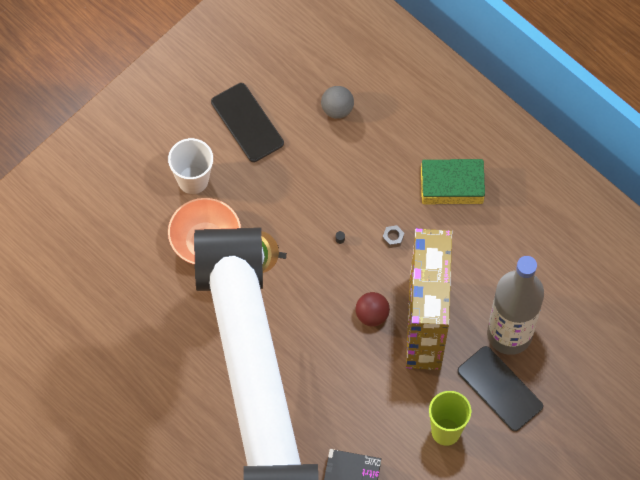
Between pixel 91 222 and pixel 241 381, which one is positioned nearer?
pixel 241 381

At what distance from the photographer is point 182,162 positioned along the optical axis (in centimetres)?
370.8

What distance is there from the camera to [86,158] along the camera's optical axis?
3.74 meters

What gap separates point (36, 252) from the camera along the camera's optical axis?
12.052 feet

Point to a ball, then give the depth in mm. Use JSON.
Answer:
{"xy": [337, 102], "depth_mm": 3726}

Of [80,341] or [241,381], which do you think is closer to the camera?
[241,381]

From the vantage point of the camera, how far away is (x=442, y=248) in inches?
135.85

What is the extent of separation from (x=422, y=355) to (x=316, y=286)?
0.769ft

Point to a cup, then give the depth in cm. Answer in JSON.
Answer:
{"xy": [191, 164], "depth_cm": 372.5}

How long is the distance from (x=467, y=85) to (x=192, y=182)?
0.52m

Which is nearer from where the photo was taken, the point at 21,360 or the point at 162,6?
the point at 21,360

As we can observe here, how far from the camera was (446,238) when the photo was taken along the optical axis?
345.7cm

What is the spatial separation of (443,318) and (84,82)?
54.97 inches

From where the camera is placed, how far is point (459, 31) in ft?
12.83

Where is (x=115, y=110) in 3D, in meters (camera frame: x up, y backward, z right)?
(0.224, -3.777, -0.353)

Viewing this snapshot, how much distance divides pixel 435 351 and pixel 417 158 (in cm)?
39.3

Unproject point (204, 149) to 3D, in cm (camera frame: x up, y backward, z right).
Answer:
(15.2, -366.9, -19.4)

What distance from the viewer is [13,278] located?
3.65 m

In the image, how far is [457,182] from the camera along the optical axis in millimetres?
3688
